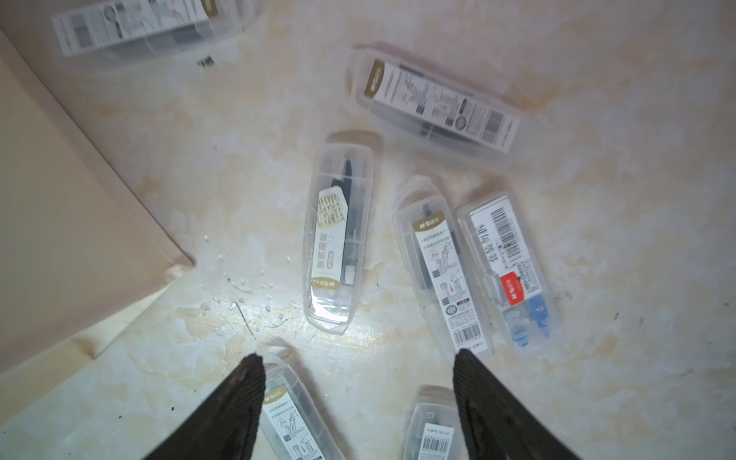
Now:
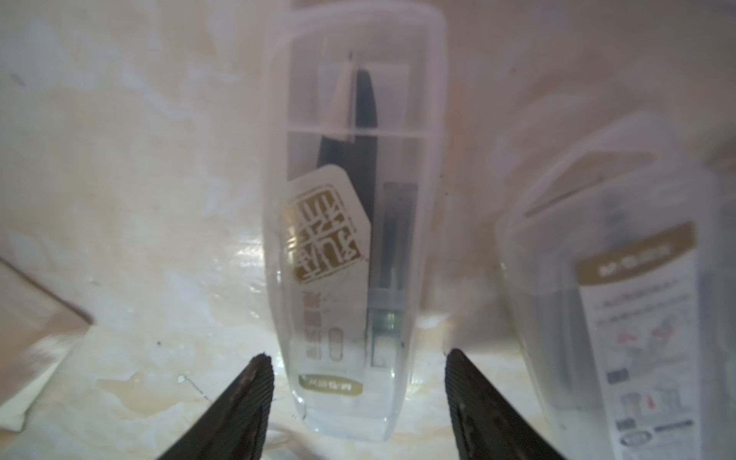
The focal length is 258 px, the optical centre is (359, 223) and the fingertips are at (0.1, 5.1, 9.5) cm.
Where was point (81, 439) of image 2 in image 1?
[138, 365]
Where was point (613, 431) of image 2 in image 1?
[442, 305]
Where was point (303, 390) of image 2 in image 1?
[312, 288]
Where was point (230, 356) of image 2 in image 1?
[268, 287]
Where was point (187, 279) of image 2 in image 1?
[258, 239]
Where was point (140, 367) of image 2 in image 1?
[210, 297]
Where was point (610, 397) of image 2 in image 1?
[436, 285]
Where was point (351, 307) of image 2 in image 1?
[338, 241]
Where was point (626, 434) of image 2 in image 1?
[447, 307]
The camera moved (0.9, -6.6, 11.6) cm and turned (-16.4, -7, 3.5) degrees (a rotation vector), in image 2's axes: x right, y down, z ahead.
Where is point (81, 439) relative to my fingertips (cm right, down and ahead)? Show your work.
Match in image 1: (138, 365)
Lens distortion: small
Without the rotation = (138, 365) rotated by (16.4, 7, -3.5) degrees = (212, 282)
Shift in y = 282 - 439 = -157 px
Pixels from centre = 282 - 223 = 59 px
Depth = (focal length * move down - pixels from centre * move ahead) / shift = (258 * (-6.6) - 59 * 11.6) / (-157) = (-1702.8 - 684.4) / (-157) = -2387.2 / (-157) = 15.2 cm
Right of the camera ≈ -16.4 cm
Down from the camera ≈ 12.0 cm
From the fingertips = (right, down, depth) - fingertips = (-16.4, 12.0, 15.2) - (0.1, 5.1, 9.5) = (-16.5, 6.9, 5.7) cm
Between the fingers? no
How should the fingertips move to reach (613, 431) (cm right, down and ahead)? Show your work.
Match in image 1: (442, 305)
Lens distortion: small
Without the rotation = (442, 305) rotated by (16.4, 7, -3.5) degrees = (476, 224)
Shift in y = 224 - 431 = -207 px
Pixels from centre = 224 - 223 = 1 px
Depth = (focal length * move down - pixels from centre * move ahead) / shift = (258 * (-6.6) - 1 * 11.6) / (-207) = (-1702.8 - 11.6) / (-207) = -1714.4 / (-207) = 8.3 cm
Right of the camera ≈ 8.1 cm
Down from the camera ≈ 6.2 cm
From the fingertips = (right, down, depth) - fingertips = (8.1, 6.2, 8.3) - (0.1, 5.1, 9.5) = (8.0, 1.1, -1.2) cm
Between the fingers? no
